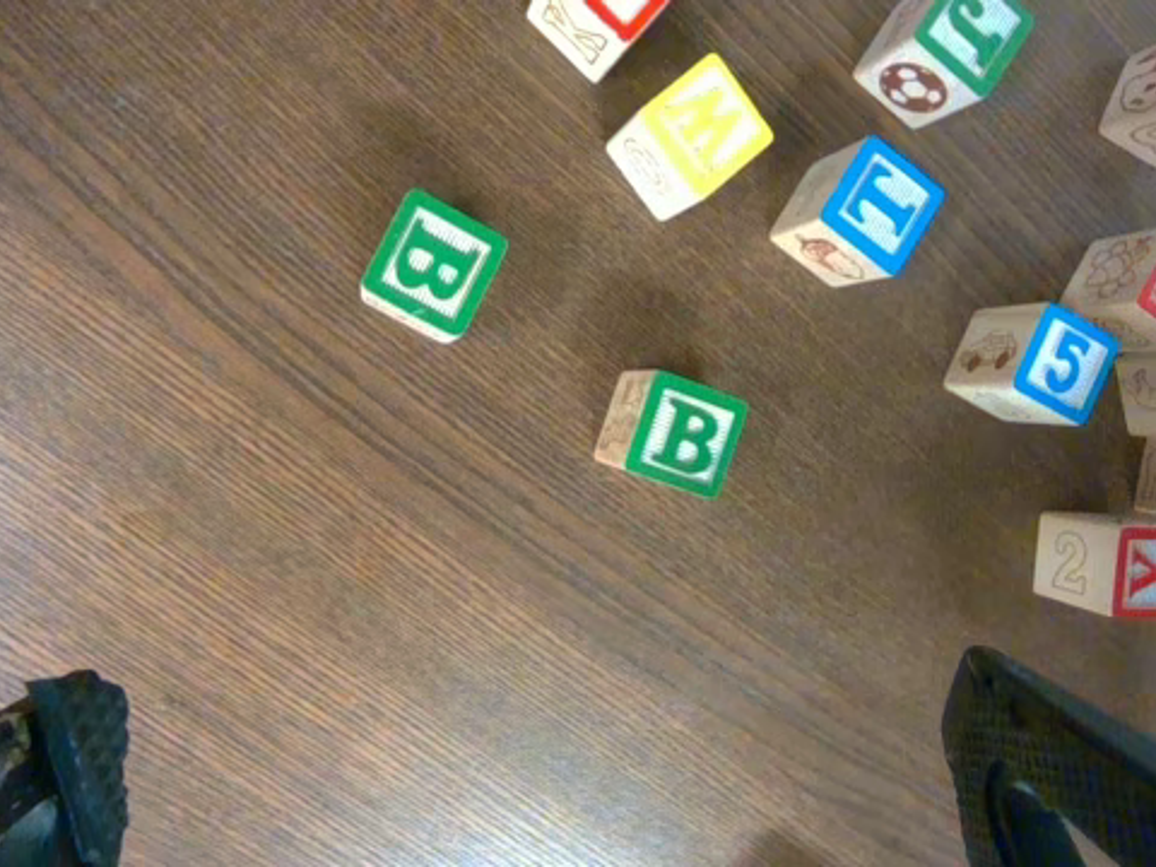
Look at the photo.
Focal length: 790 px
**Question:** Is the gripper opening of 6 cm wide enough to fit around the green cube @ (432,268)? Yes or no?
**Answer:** Yes.

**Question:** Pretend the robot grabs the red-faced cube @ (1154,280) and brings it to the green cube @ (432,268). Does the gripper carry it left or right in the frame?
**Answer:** Left.

